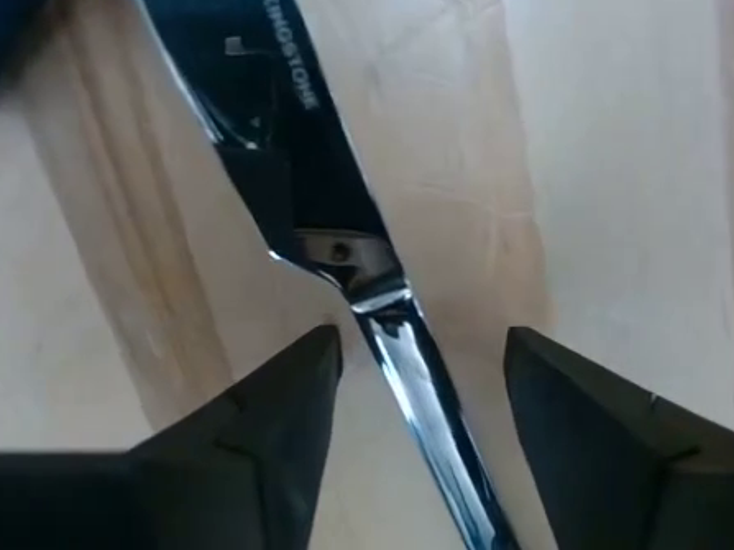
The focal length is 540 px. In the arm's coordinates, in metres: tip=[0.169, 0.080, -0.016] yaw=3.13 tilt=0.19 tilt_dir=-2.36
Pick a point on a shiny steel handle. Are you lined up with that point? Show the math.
Shiny steel handle: pixel (391, 320)
Spot straight below the gripper: (423, 347)
Error right in the picture: about -0.006 m
Error up in the picture: about 0.007 m
Picture right, in the arm's axes = (cos(yaw), sin(yaw)) = (cos(3.13), sin(3.13)) = (-1.000, 0.012)
Picture up, in the arm's axes = (-sin(yaw), cos(yaw)) = (-0.012, -1.000)
Move = error right * picture right + error up * picture up = -0.006 * (-1.000, 0.012) + 0.007 * (-0.012, -1.000) = (0.006, -0.007) m
Goal = tip + move = (0.169, 0.080) + (0.006, -0.007) = (0.175, 0.073) m
Length of the move = sqrt(0.006^2 + (-0.007)^2) = 0.009 m
Lined up (within 0.02 m)? 0.009 < 0.02, so yes
